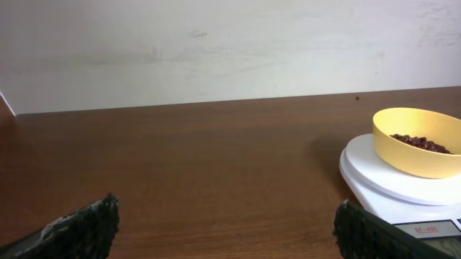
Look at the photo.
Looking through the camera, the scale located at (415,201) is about 26.7 centimetres away.
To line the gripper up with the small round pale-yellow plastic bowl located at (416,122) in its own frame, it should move 27.2 centimetres right and 6.7 centimetres down.
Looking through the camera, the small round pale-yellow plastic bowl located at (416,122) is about 33.9 centimetres away.
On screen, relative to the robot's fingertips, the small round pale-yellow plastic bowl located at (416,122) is higher.
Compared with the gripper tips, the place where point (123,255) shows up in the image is lower.
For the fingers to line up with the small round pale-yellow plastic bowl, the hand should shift 27.2 centimetres right.
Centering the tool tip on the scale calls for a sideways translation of 21.3 centimetres right.
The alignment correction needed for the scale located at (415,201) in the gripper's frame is 21.3 centimetres right and 12.0 centimetres down.
